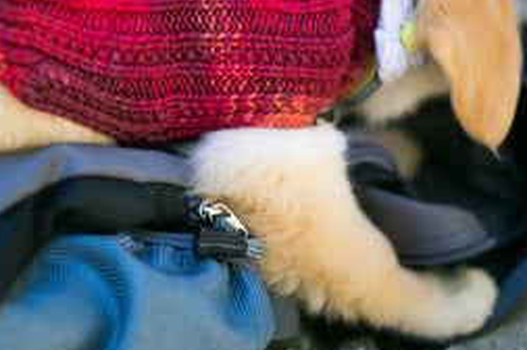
### Judging from the image, how far is the metal zipper slider at pixel 226,234 from the black bag fabric at pixel 140,253? Reply in plain English.
It comes to 46 millimetres.

### Work out how long the metal zipper slider at pixel 226,234 is. Reply in plain English.
It's about 44 millimetres long.

### Guess how far the pink knit yarn at pixel 165,1 is from the lens. Reply in plain English.
Approximately 592 millimetres.

